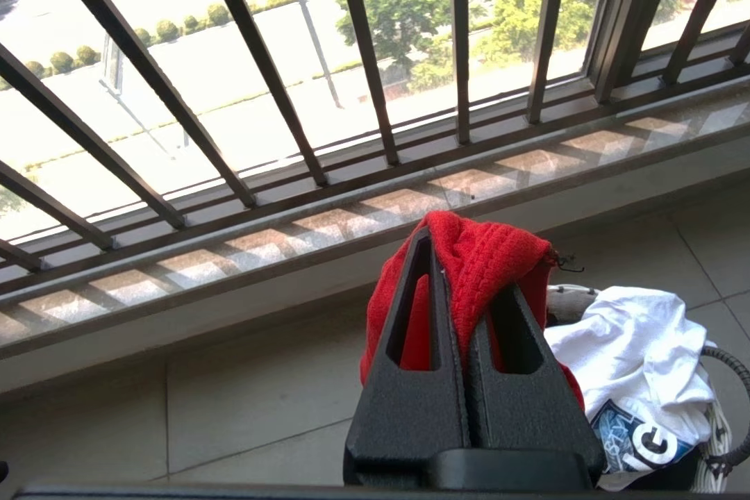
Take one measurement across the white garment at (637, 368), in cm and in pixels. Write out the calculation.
Actual span ≈ 22.0 cm
Edges: (608, 288), (672, 463)
Span in pixels = √((672 - 608)² + (463 - 288)²) = 186 px
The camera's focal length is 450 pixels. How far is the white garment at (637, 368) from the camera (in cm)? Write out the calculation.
Distance from the camera = focal length · actual span / span in pixels = 450 · 22.0 / 186 = 53.2 cm
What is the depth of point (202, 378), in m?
0.978
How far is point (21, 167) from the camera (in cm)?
61.4
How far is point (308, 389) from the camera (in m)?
0.950
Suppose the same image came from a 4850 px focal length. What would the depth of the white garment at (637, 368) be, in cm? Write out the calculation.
Distance from the camera = focal length · actual span / span in pixels = 4850 · 22.0 / 186 = 573.7 cm
